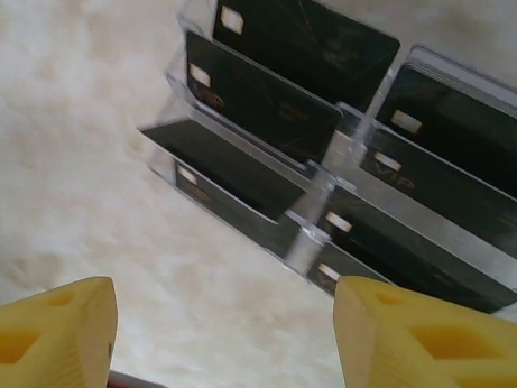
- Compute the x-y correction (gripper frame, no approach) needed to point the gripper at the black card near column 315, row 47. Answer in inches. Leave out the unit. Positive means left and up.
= -1.6, 0.9
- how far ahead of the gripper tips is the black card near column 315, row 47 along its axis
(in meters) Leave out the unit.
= 0.117
